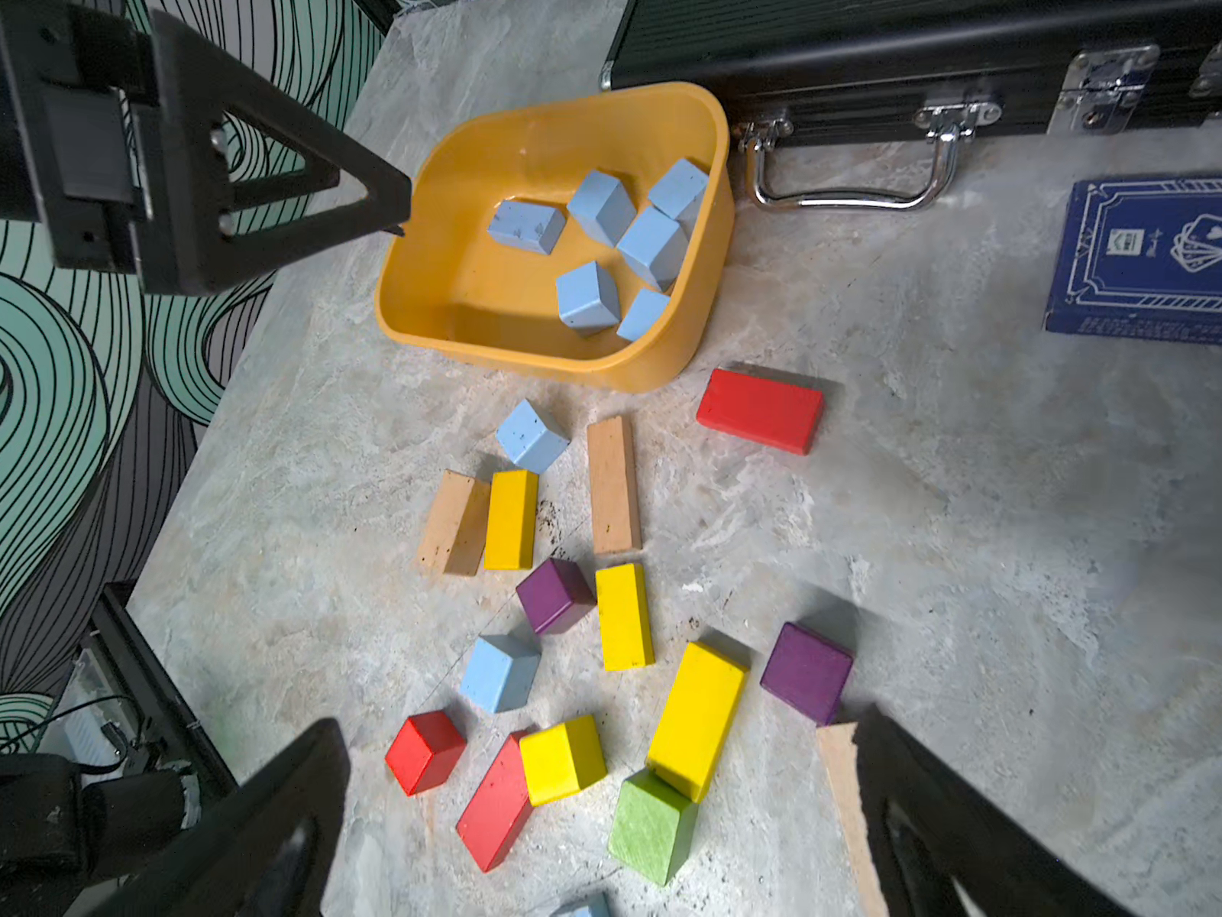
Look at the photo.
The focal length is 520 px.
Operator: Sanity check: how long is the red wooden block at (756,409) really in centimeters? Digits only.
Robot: 5.9
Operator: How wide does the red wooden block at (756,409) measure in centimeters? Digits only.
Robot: 3.2
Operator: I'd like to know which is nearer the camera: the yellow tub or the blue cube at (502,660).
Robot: blue cube
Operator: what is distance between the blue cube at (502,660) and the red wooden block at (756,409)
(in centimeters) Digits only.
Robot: 18.9
